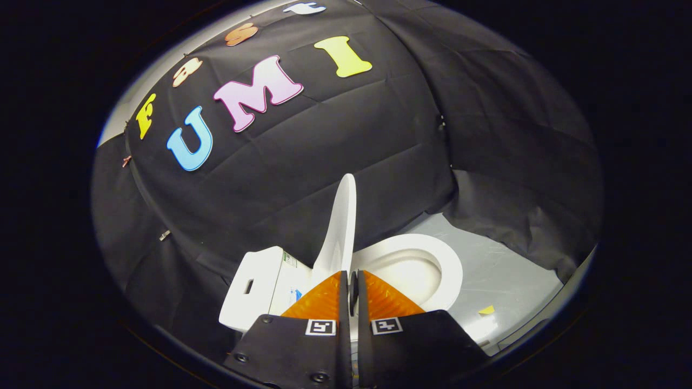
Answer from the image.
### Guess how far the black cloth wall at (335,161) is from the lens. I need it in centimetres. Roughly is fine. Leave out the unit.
81

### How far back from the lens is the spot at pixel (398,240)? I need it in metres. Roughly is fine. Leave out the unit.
0.59

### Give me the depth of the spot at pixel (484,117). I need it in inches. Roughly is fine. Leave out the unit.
20

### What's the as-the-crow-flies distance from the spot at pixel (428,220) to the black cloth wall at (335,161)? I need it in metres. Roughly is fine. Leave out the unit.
0.87

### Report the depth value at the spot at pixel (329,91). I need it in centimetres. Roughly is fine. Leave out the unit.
63

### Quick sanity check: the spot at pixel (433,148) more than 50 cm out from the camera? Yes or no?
Yes.

